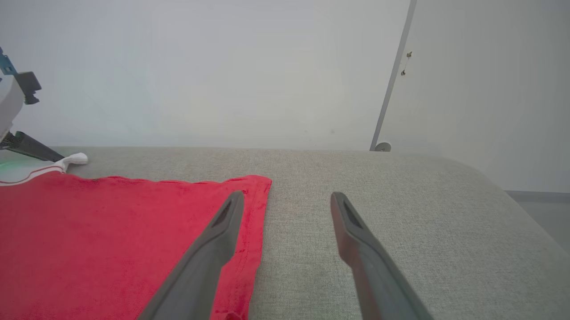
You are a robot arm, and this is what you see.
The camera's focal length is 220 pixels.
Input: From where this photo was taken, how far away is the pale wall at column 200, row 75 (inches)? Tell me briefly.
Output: Approximately 18.1 inches.
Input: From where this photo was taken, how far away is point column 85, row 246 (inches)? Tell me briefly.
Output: Approximately 8.0 inches.
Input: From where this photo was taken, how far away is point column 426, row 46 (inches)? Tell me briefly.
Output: Approximately 19.1 inches.
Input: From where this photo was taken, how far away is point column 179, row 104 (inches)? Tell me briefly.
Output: Approximately 19.5 inches.
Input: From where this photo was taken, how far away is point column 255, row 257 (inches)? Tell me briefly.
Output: Approximately 7.5 inches.
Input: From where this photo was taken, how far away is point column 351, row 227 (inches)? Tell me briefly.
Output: Approximately 3.3 inches.
